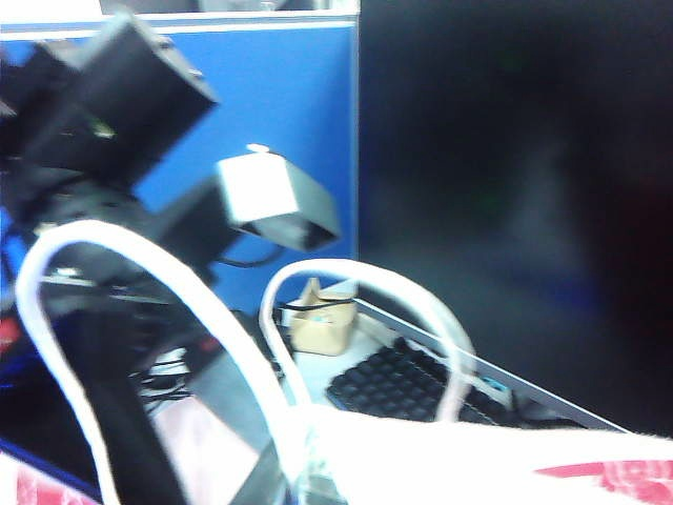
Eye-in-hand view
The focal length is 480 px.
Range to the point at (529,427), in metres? Looking through the camera, the point at (529,427) is about 0.531 m away.
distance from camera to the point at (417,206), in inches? In this image, the depth of the point at (417,206) is roughly 18.3 in.
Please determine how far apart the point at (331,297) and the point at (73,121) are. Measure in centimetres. Straight-line distance, the point at (331,297) to the point at (73,121): 66.5 cm.
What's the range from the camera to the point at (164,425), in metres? The depth of the point at (164,425) is 0.598 m.
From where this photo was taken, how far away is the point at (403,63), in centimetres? Looking through the camera, the point at (403,63) is about 42.6 cm away.
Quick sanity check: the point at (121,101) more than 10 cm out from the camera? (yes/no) yes
